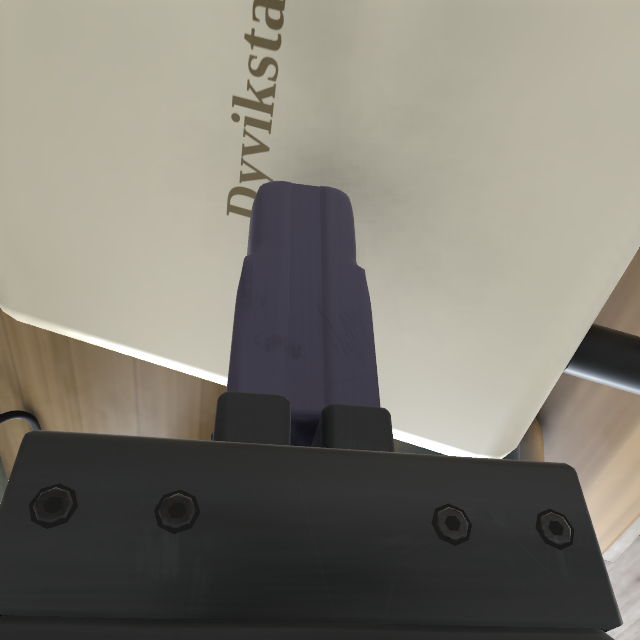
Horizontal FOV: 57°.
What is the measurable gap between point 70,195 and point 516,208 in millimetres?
115

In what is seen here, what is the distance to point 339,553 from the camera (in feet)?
0.21

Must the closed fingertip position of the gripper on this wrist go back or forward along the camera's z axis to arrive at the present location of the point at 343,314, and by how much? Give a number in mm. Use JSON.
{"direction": "back", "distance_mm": 29}

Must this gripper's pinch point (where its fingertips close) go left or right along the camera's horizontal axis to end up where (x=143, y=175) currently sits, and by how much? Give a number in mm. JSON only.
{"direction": "left", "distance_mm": 40}

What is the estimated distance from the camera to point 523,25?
0.11 metres

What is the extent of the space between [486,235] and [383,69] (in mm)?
43

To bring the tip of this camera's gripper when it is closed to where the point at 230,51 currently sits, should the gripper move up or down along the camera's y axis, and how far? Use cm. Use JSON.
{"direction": "up", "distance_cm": 3.4}

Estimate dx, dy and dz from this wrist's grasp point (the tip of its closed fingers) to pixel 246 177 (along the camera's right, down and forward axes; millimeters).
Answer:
(-13, -11, 12)

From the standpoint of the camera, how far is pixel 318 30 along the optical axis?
0.12 meters

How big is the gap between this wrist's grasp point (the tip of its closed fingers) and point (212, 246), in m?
0.04

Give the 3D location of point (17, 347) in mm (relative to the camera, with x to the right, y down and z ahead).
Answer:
(-196, 18, 379)

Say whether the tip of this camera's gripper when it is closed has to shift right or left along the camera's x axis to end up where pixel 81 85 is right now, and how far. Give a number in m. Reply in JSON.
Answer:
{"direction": "left", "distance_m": 0.052}

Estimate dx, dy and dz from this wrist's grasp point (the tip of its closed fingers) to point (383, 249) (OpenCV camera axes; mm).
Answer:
(20, 6, 15)

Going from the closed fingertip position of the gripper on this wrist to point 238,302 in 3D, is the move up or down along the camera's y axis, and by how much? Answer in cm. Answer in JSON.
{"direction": "down", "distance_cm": 2.0}

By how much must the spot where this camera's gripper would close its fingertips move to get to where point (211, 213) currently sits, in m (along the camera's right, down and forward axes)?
(-0.023, -0.004, 0.022)

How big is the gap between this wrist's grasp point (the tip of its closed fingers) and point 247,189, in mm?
21

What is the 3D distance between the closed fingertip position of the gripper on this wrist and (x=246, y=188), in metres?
0.02

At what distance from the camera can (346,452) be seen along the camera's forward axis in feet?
0.24

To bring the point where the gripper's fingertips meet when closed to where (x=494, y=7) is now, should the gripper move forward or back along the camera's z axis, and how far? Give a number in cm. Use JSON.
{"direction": "back", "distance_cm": 2.1}
